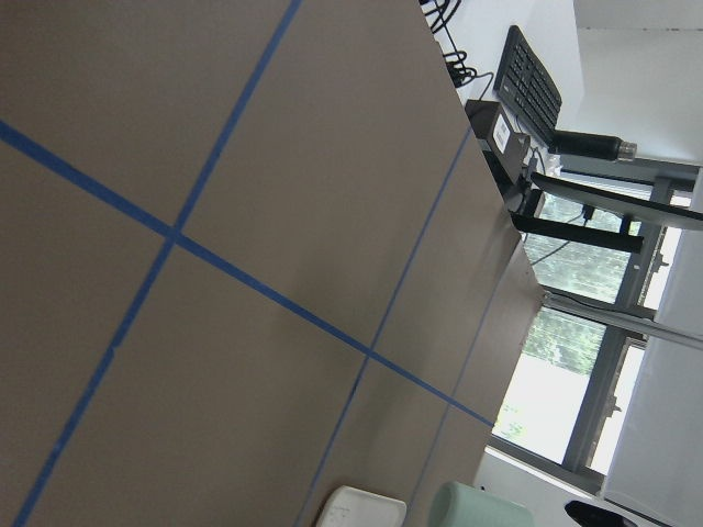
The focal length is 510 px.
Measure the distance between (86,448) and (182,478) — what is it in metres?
0.12

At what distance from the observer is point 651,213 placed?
975 millimetres

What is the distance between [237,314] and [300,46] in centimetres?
27.0

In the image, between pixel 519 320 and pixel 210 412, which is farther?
pixel 519 320

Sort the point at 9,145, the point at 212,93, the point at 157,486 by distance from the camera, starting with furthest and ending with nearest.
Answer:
the point at 157,486 > the point at 212,93 > the point at 9,145

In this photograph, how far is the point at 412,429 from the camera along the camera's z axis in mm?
953

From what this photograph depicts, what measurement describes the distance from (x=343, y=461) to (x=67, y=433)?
456mm

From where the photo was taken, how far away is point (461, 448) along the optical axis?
1216 millimetres

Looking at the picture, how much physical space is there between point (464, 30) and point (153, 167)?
2.317 ft

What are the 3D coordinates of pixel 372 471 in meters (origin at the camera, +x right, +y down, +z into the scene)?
(0.036, 0.347, 0.859)

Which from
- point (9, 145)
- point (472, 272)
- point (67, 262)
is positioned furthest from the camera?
point (472, 272)

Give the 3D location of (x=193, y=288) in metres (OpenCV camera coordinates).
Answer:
(-0.144, 0.021, 0.465)

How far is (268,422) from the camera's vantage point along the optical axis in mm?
604

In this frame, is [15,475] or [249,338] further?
[249,338]

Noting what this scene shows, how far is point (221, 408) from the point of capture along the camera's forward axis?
534mm

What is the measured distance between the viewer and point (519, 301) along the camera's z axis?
1.28 metres

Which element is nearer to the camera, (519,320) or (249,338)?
(249,338)

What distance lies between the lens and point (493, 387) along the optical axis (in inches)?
50.81

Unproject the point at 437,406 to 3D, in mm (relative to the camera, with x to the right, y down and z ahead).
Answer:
(173, 284, 1027)

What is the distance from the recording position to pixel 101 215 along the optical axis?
0.38 meters

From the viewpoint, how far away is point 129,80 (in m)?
0.37

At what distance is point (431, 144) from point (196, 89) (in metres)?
0.41

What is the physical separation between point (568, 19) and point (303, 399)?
1223mm
